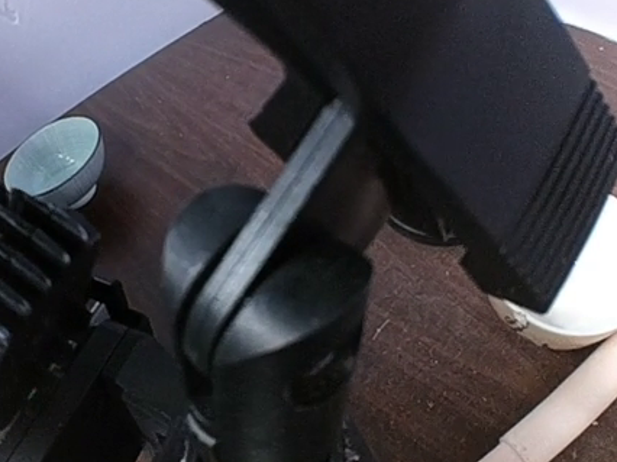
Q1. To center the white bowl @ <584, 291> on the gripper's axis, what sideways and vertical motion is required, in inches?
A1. Right by 8.6 in, down by 3.8 in.

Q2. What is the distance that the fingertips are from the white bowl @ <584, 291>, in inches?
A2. ~11.4 in.

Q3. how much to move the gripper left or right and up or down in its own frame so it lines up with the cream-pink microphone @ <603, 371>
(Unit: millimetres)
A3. Right by 201 mm, down by 110 mm.

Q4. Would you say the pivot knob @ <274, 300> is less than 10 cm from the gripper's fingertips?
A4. Yes.

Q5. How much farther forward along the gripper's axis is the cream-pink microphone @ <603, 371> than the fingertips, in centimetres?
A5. ~9.8 cm.

